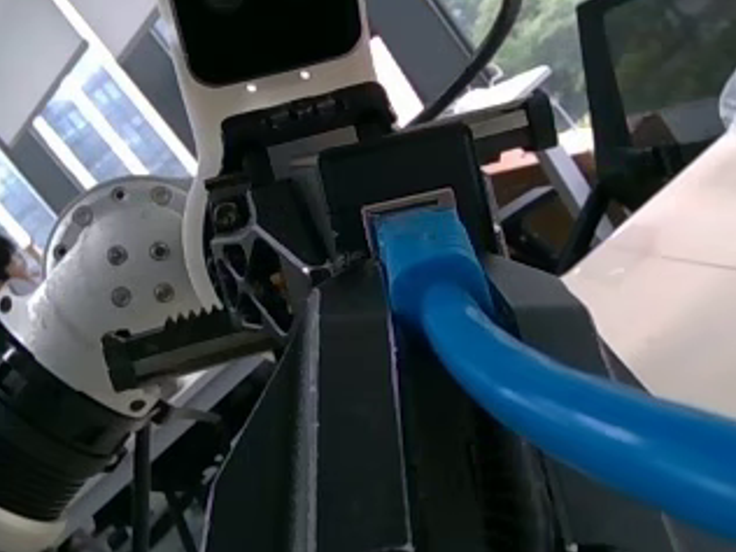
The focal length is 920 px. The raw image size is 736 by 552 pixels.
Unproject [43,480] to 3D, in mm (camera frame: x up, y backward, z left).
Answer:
(-56, -250, 88)

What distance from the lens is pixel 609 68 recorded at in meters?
1.024

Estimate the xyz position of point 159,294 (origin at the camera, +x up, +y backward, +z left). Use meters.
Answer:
(-0.005, -0.249, 0.056)

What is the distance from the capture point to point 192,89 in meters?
0.192

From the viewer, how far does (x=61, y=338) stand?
0.244 meters

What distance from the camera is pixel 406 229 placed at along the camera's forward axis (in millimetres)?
94

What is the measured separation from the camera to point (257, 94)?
19.1 cm

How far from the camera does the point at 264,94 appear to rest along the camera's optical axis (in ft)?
0.628

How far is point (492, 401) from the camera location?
6.5 centimetres

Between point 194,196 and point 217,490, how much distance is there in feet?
0.483

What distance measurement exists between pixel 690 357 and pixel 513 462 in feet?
1.458

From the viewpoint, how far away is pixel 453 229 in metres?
0.092

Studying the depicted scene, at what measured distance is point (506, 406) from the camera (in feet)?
0.209

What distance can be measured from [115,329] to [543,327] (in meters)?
0.185

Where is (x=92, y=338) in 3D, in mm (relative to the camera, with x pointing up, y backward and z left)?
(-17, -245, 74)

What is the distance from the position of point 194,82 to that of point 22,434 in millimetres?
112

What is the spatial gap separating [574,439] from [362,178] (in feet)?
0.249
